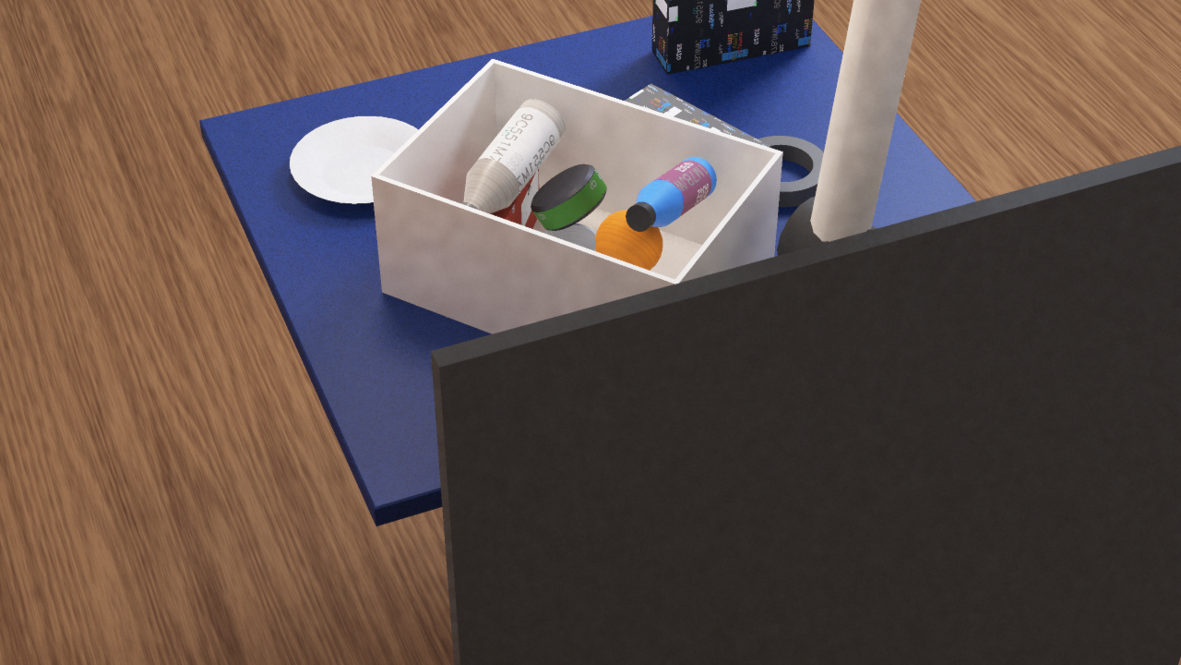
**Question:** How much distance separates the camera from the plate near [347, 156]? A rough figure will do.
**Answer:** 2.5 m.

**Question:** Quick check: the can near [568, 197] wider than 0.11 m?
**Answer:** No.

